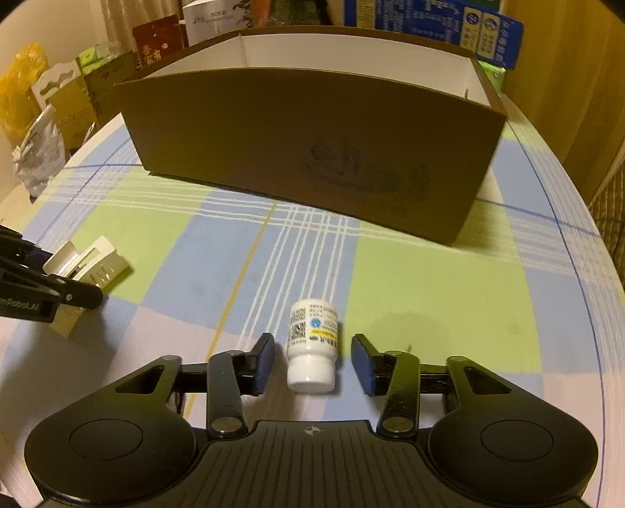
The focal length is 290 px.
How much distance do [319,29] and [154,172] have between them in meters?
0.287

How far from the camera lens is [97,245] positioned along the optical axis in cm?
18.7

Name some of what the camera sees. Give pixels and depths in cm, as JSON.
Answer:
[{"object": "small white pill bottle", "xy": [313, 343], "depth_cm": 12.7}, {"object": "large brown cardboard box", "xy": [313, 148], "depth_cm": 19.2}]

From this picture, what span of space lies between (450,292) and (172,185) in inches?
10.99

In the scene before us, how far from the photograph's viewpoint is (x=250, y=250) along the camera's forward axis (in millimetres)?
216

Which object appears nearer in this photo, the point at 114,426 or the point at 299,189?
the point at 114,426

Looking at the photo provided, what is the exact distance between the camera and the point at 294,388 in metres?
0.137

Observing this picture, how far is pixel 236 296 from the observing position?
7.56 inches

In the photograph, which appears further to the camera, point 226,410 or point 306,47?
point 306,47

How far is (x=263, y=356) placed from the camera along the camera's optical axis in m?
0.112

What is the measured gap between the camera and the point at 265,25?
0.357 m

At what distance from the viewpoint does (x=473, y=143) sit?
0.141 metres

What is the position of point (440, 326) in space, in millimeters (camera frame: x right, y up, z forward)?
(84, -37, 174)

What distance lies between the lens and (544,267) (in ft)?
0.647

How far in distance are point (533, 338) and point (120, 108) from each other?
16.52 inches

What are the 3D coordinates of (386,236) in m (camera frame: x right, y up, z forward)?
(0.059, 0.025, 0.221)

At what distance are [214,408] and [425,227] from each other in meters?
0.195

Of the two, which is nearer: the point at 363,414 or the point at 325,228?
the point at 363,414
